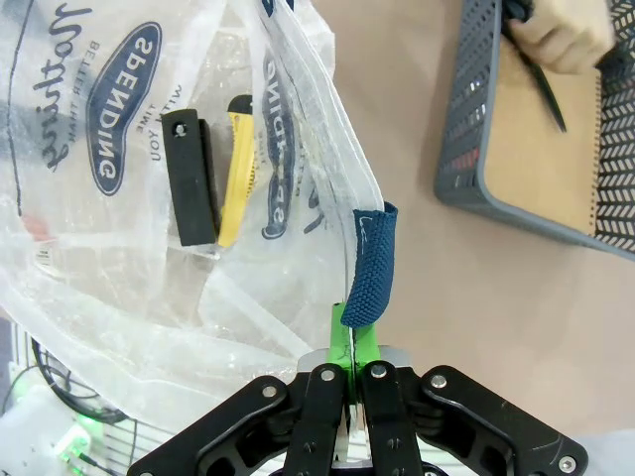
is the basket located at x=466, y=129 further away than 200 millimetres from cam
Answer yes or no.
Yes.
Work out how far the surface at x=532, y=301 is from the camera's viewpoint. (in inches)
Approx. 14.2 inches.
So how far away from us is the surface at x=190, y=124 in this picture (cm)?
Approx. 26.7 centimetres.
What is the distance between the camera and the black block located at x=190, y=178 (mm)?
Approx. 277 millimetres.
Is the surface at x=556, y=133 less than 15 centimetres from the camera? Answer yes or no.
No.
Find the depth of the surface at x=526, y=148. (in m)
Approx. 0.348 metres.
